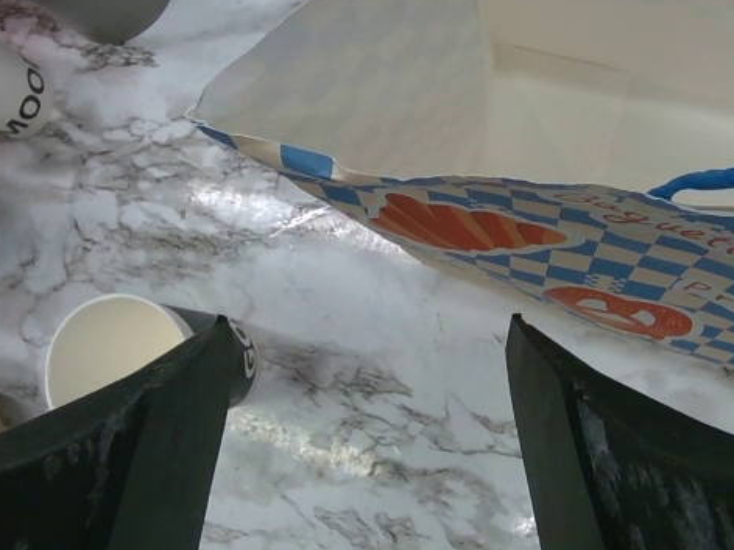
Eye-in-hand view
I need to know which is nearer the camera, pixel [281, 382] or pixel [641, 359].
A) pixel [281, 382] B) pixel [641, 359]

B)

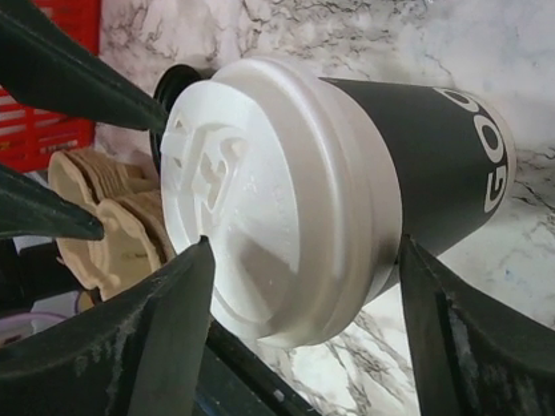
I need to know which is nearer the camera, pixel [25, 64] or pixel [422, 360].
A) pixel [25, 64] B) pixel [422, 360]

B)

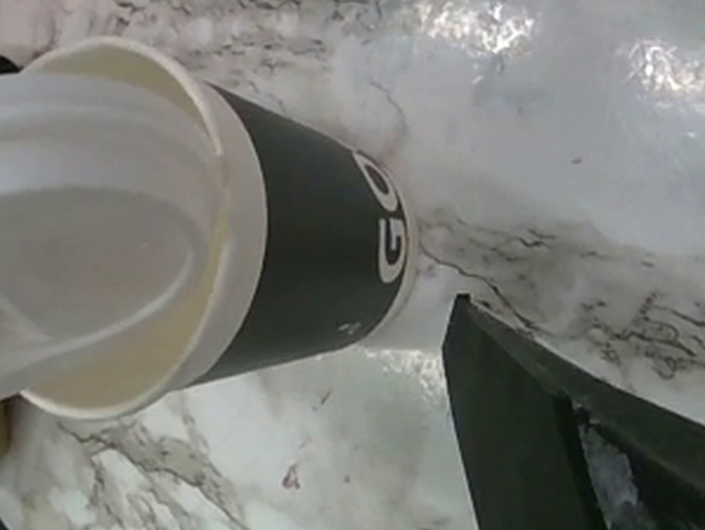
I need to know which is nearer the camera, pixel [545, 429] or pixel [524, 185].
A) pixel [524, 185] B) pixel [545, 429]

B)

